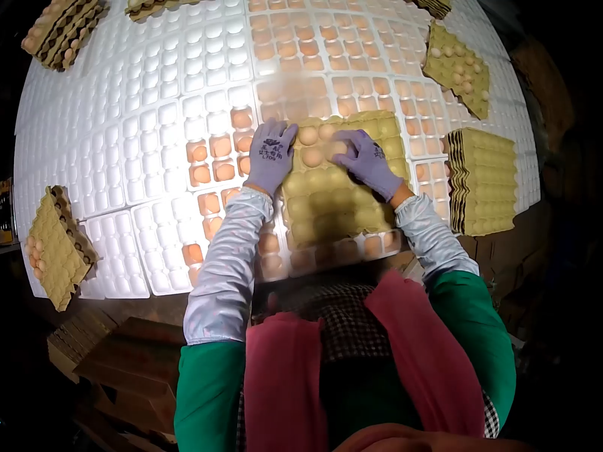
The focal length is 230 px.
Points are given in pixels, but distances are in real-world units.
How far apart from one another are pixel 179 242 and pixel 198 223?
0.230 ft

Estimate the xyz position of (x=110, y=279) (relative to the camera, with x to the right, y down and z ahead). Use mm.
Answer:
(-542, 158, 478)

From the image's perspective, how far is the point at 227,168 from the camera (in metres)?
0.516

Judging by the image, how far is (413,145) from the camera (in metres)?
0.573

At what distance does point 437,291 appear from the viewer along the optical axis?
311 mm

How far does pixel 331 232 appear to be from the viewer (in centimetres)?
54.4

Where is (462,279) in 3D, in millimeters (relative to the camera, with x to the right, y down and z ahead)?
(253, 85, 289)

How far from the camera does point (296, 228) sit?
518 mm

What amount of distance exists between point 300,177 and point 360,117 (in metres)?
0.209

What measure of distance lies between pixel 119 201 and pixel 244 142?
0.371 m

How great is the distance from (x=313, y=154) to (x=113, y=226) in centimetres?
55.1

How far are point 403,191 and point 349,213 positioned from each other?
15.6 centimetres

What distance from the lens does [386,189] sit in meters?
0.402

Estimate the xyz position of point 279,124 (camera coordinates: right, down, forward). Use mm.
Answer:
(-44, -207, 439)

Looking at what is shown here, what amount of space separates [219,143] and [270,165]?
0.206 m

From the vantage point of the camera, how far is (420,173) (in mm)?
584

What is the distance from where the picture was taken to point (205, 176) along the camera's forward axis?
51.7 centimetres

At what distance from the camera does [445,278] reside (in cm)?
32.0
